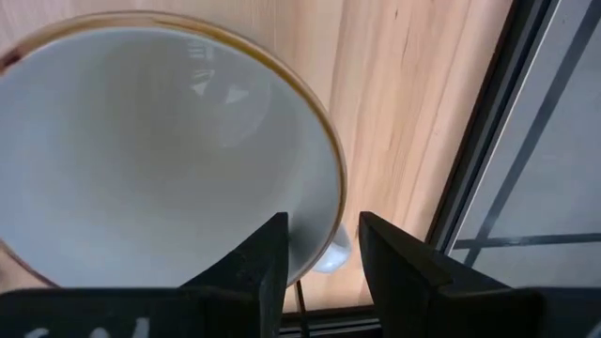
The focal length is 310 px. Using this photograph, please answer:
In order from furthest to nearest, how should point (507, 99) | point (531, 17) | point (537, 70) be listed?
point (537, 70) → point (507, 99) → point (531, 17)

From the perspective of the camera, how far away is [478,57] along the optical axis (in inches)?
9.68

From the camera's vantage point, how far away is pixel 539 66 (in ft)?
0.93

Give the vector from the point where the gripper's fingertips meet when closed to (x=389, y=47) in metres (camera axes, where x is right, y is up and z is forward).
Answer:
(0.059, 0.111, 0.121)

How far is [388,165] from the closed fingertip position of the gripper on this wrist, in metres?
0.20

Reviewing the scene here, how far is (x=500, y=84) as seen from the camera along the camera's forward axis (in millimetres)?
248

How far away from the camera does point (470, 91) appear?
10.26 inches

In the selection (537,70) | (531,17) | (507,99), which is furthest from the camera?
(537,70)

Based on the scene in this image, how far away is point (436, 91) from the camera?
25.6 cm

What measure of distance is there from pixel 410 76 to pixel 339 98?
60 millimetres

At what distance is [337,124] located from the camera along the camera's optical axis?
25.7cm

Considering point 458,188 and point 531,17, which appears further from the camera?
point 458,188

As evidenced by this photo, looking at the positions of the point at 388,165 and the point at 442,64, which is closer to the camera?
the point at 442,64

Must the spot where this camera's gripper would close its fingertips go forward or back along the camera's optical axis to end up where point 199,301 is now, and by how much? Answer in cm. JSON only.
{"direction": "back", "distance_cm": 7.4}

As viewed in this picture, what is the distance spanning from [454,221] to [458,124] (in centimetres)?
11.3

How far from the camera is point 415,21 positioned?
8.77 inches

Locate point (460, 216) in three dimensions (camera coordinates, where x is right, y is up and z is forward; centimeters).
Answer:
(17.3, -4.9, 32.3)

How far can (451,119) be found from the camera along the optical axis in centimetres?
27.3

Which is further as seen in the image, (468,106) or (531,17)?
(468,106)

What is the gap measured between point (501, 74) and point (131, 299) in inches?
11.62

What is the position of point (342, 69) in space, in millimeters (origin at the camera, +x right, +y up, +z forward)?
(35, 77, 234)

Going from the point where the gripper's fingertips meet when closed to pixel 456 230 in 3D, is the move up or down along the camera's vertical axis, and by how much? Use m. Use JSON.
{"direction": "down", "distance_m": 0.048}

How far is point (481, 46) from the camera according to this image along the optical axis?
9.49 inches

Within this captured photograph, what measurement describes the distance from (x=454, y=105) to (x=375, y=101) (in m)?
0.07

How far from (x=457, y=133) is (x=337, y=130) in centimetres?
11.7

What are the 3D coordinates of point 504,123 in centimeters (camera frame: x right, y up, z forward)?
(18.3, 4.2, 26.8)

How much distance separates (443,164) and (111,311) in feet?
1.02
